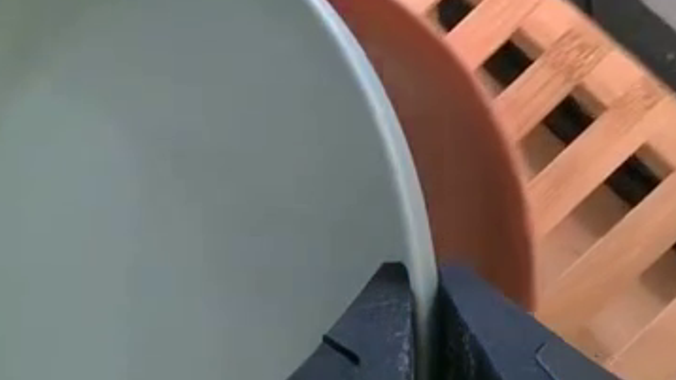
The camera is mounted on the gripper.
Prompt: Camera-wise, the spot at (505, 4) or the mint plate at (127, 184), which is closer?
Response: The mint plate at (127, 184)

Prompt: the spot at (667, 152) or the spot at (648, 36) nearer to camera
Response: The spot at (667, 152)

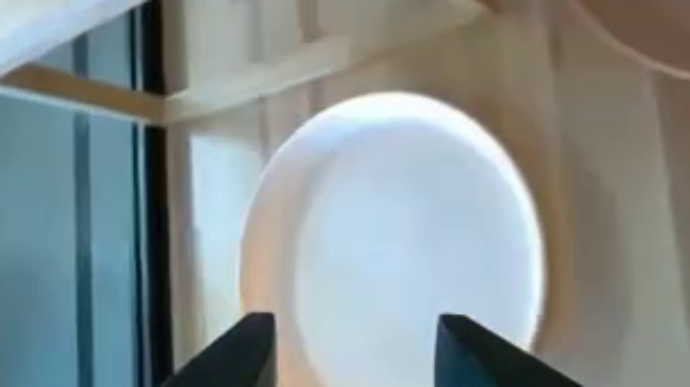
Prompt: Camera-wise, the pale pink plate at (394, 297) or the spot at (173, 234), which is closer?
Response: The pale pink plate at (394, 297)

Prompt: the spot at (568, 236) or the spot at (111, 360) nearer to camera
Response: The spot at (568, 236)

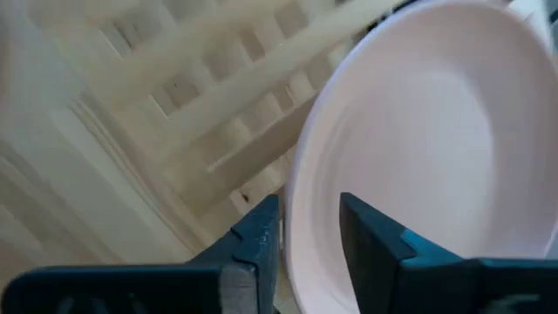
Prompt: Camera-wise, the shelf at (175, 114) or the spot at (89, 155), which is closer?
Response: The shelf at (175, 114)

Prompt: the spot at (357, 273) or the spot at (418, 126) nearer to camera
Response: The spot at (357, 273)

